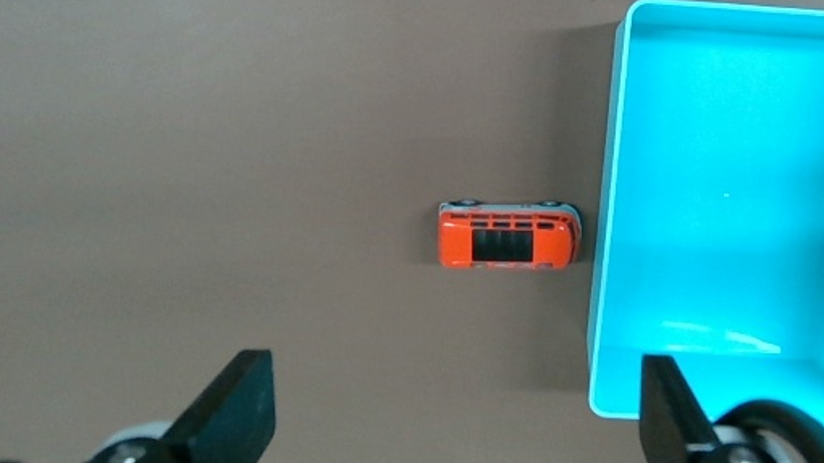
> Would swinging the camera right bring the blue box at <777, 136> closer to the middle of the image?
Yes
> Reading the photo right to left like a line of Arabic text, do you come to the blue box at <777, 136> after or before the photo's centre?
Before
